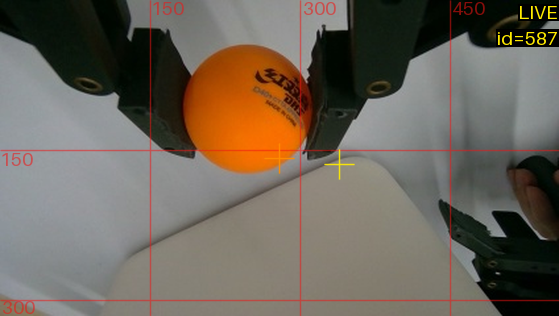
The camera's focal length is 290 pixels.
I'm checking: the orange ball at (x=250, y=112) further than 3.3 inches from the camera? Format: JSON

{"answer": false}

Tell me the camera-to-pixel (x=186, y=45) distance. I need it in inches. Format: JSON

{"answer_in": 6.4}

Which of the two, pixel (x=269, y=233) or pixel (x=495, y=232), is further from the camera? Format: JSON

{"answer": "pixel (x=495, y=232)"}

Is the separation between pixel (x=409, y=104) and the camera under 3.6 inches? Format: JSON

{"answer": false}

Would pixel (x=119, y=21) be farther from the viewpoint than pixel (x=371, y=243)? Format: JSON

{"answer": false}

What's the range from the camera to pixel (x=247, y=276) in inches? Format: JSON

{"answer_in": 6.6}

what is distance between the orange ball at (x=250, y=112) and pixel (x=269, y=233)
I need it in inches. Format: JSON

{"answer_in": 5.5}

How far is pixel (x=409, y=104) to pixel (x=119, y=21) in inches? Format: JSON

{"answer_in": 7.6}

